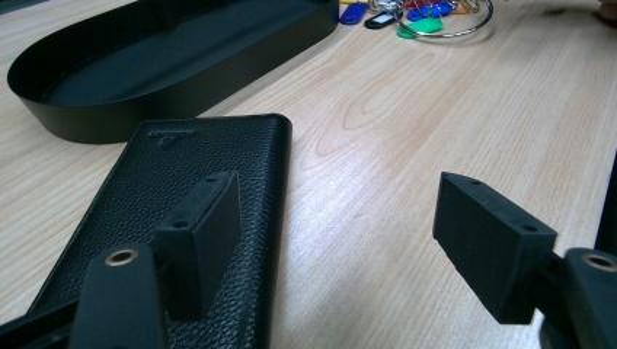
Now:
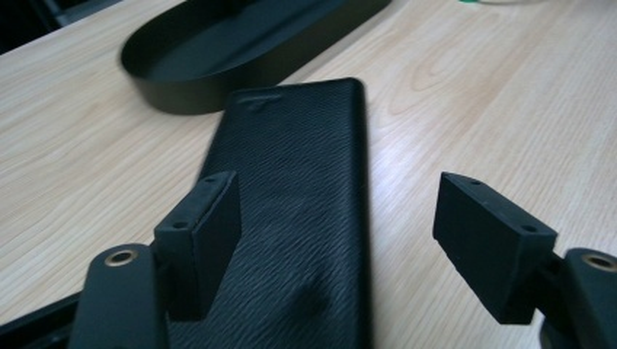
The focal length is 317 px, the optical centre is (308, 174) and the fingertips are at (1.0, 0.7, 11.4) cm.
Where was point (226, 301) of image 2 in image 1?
out of view
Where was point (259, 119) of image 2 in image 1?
[168, 156]
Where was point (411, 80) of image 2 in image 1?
[343, 117]
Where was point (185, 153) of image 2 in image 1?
[79, 191]
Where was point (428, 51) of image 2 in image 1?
[364, 87]
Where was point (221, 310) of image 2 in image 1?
out of view
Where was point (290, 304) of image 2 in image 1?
out of view
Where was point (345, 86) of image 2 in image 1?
[269, 122]
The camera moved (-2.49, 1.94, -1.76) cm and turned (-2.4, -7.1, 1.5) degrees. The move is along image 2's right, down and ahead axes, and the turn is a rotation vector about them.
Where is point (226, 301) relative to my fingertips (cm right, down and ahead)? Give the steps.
In image 1: out of view, so can't triangulate
Depth by eye ≈ 12.7 cm
Right of the camera = (x − centre x) × depth ÷ focal length = (226 − 308) × 12.7 ÷ 317 = -3.3 cm
Down from the camera = (y − centre y) × depth ÷ focal length = (301 − 174) × 12.7 ÷ 317 = 5.1 cm
Offset = (right, down, depth) − fingertips = (-3.3, 5.1, 12.7) − (1.0, 0.7, 11.4) = (-4.3, 4.4, 1.3) cm
Is that point where the fingertips would close? no
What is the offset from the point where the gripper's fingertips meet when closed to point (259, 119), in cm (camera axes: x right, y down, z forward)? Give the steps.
In image 1: (168, 156)
Lens distortion: small
Without the rotation = (168, 156) rotated by (2.4, 7.1, -1.5) degrees = (212, 147)
Shift in x = 212 − 259 = -47 px
Pixels from centre = 212 − 308 = -96 px
Depth = (focal length × move right − pixels from centre × move ahead) ÷ shift = (317 × (-2.49) − (-96) × (-1.76)) ÷ (-47) = (-789.33 − 168.96) ÷ (-47) = -958.29 ÷ (-47) = 20.4 cm
Right of the camera = (x − centre x) × depth ÷ focal length = (259 − 308) × 20.4 ÷ 317 = -3.2 cm
Down from the camera = (y − centre y) × depth ÷ focal length = (119 − 174) × 20.4 ÷ 317 = -3.5 cm
Offset = (right, down, depth) − fingertips = (-3.2, -3.5, 20.4) − (1.0, 0.7, 11.4) = (-4.2, -4.2, 9.0) cm
Is that point where the fingertips would close? no
